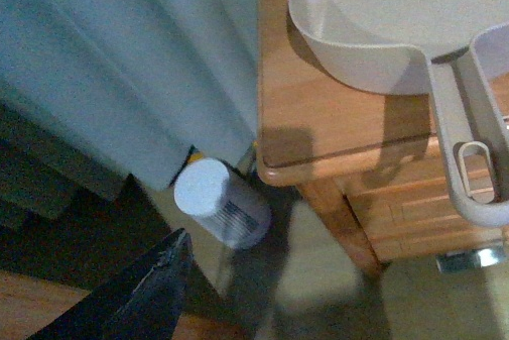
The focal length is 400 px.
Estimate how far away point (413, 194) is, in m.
0.40
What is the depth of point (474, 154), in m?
0.21
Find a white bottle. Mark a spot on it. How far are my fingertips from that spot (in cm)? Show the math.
Where the fingertips would meet: at (350, 247), depth ~ 10.2 cm
White bottle: at (220, 203), depth ~ 70.9 cm
Ahead = object depth - fingertip depth = 70.9 - 10.2 = 60.7 cm
Right of the fingertips ~ -17.6 cm
Down from the fingertips ~ 5.1 cm
Total distance = sqrt(ahead**2 + right**2 + down**2) = sqrt(60.7**2 + (-17.6)**2 + 5.1**2) = 63.4 cm
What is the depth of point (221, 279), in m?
0.82
